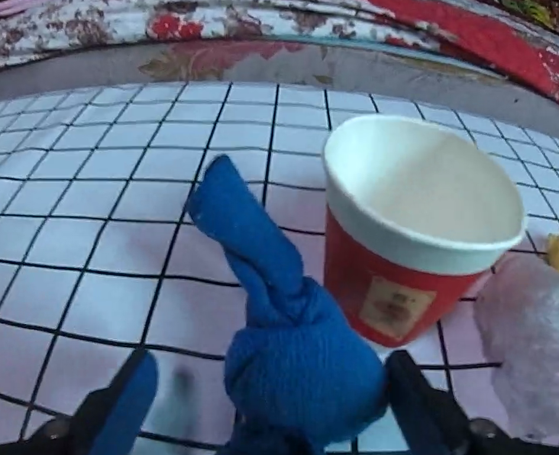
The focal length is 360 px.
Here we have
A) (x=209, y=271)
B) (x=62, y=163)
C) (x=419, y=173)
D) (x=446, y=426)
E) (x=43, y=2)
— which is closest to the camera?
(x=446, y=426)

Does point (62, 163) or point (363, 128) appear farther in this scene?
point (62, 163)

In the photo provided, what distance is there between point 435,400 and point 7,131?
1.292ft

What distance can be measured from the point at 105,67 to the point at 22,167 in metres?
0.198

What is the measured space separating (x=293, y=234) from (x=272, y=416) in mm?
116

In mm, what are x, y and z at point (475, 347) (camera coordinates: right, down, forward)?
(95, 55, 149)

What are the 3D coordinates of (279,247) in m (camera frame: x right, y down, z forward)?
(0.000, 0.006, 0.114)

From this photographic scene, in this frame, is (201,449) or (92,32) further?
(92,32)

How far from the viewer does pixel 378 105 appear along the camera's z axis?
31.9 cm

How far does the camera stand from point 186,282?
168 mm

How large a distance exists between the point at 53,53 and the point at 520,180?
0.520 m

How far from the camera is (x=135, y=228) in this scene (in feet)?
0.631

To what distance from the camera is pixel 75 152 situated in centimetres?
24.7

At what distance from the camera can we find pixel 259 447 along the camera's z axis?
88 mm

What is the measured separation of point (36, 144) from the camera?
25.7 cm

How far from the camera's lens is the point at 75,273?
0.548 feet

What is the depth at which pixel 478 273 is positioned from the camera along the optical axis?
3.94 inches

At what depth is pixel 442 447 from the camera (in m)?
0.064

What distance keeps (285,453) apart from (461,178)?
11.4 centimetres

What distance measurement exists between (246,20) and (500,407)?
401 millimetres

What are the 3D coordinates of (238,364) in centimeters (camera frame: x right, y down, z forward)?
(-1.2, 4.0, 9.9)

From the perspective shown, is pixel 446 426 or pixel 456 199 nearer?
pixel 446 426

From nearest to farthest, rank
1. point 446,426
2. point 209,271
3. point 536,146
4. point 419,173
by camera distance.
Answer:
point 446,426, point 419,173, point 209,271, point 536,146
